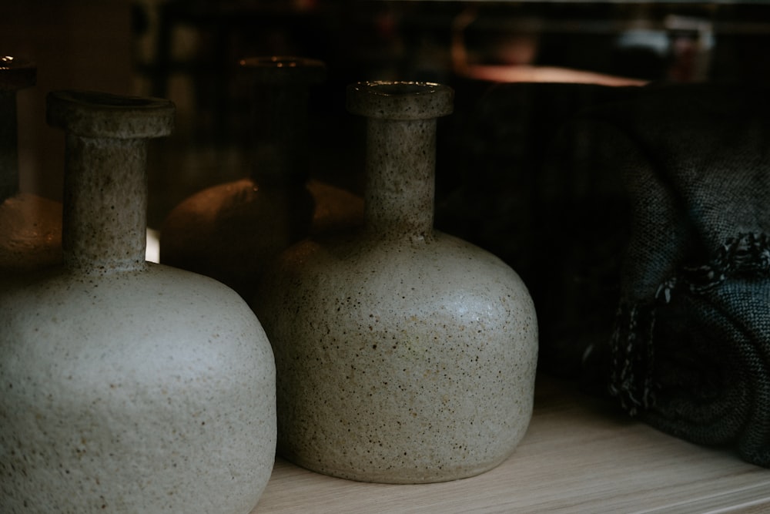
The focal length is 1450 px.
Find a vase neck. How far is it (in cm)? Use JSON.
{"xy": [105, 176], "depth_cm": 74.7}
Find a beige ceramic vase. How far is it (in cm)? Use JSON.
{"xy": [400, 323], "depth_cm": 80.6}
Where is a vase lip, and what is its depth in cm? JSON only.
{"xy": [110, 114], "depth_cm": 73.0}
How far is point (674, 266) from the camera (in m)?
0.926
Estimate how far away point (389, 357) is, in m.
0.808
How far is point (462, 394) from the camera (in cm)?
82.5
